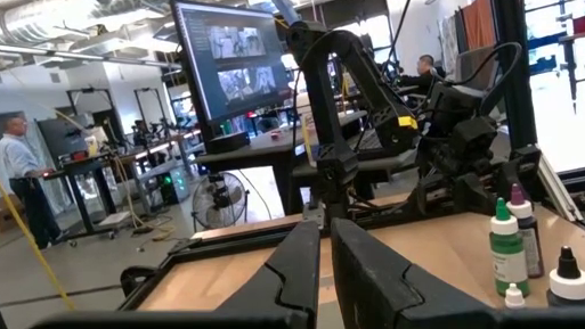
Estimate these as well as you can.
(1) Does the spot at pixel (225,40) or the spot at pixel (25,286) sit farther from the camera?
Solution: the spot at pixel (25,286)
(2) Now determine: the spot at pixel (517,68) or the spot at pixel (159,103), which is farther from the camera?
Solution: the spot at pixel (159,103)
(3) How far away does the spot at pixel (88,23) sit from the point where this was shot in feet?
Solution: 14 ft
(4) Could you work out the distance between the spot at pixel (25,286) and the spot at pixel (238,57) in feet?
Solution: 11 ft
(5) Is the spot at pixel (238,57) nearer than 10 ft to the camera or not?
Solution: yes
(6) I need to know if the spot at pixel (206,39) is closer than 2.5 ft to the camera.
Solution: no
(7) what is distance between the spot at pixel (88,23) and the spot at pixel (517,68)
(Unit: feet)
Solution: 16 ft
